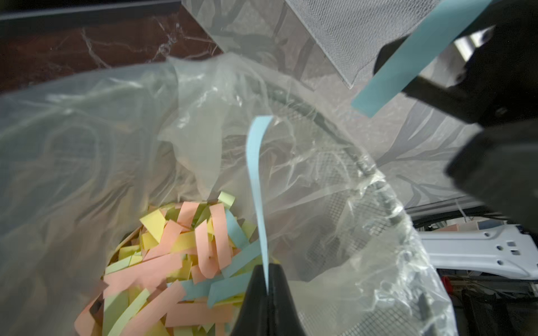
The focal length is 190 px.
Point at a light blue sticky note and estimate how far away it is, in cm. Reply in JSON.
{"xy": [452, 15], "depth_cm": 8.7}
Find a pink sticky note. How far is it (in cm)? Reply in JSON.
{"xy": [217, 209], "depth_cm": 25.2}
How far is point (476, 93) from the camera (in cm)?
11.0
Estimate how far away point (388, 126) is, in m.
0.507
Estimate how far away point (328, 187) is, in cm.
16.5
